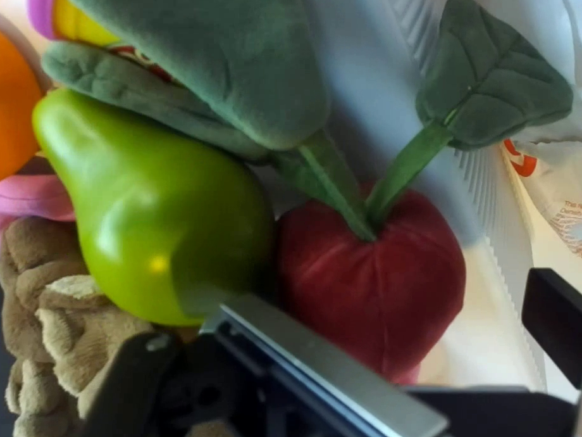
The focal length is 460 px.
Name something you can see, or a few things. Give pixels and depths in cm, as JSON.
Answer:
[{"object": "brown plush", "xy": [36, 317], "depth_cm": 20.5}, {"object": "red plush", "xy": [374, 286], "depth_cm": 13.7}, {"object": "green pear", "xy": [157, 209], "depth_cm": 13.3}]

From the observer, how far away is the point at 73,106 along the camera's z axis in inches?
5.80

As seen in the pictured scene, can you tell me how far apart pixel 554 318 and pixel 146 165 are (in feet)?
0.432

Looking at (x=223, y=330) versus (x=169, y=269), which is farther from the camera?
(x=169, y=269)

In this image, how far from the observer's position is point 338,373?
0.286 feet

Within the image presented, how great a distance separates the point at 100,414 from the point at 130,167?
0.244ft

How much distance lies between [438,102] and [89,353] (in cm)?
16.4

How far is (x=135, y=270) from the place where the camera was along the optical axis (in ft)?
0.448

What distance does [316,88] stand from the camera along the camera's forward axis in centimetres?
13.5

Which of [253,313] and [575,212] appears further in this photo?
[575,212]

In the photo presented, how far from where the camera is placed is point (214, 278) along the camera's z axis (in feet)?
0.465

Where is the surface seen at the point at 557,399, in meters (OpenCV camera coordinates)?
(0.053, 0.036, 0.090)

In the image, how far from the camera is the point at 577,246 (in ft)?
1.036

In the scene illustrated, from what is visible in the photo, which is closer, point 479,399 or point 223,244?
point 479,399

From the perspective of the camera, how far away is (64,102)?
148mm

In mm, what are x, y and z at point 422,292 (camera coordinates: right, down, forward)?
(40, 22, 138)

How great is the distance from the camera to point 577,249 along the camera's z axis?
31.9 cm

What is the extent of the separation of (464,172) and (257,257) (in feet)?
0.314
